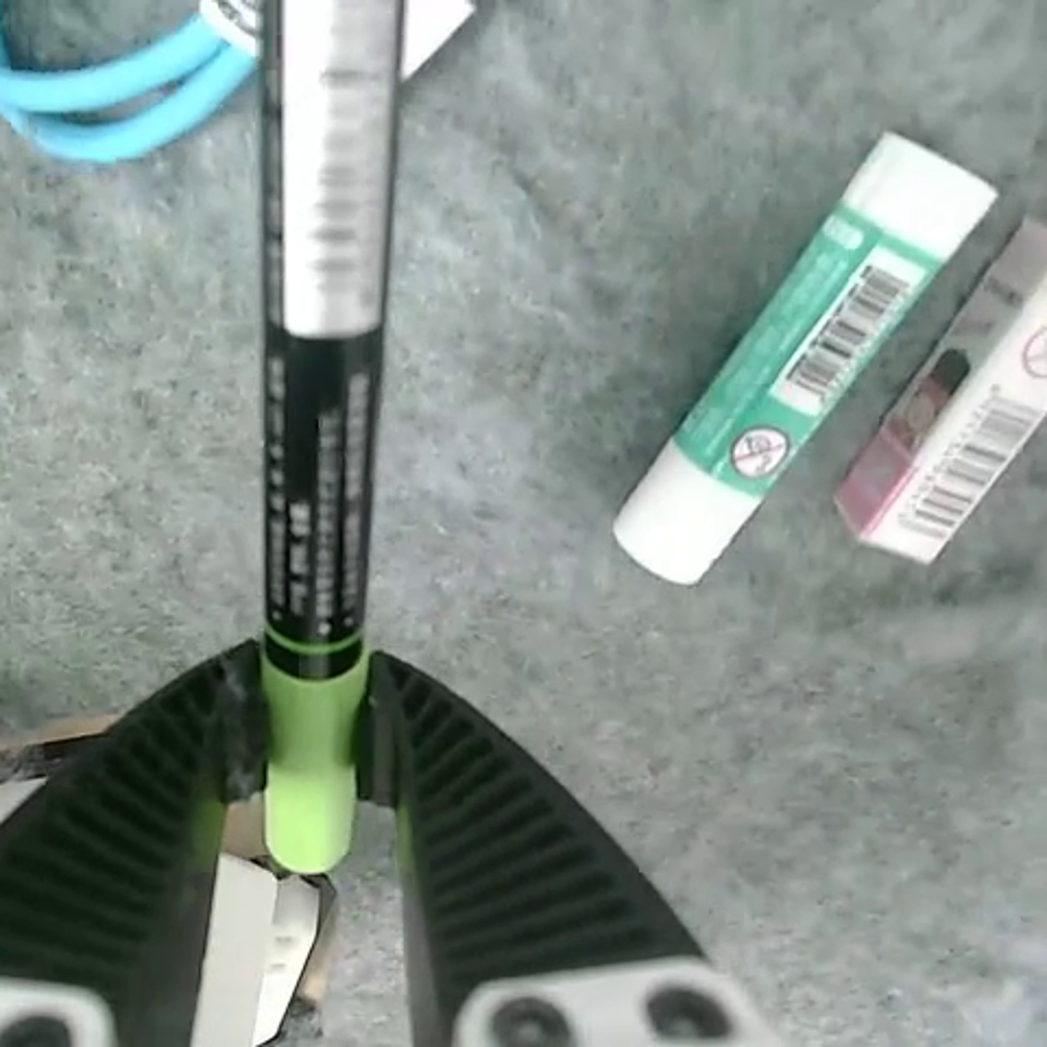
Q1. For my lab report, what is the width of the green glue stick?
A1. 1.9 centimeters

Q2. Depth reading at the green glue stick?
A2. 16.3 centimeters

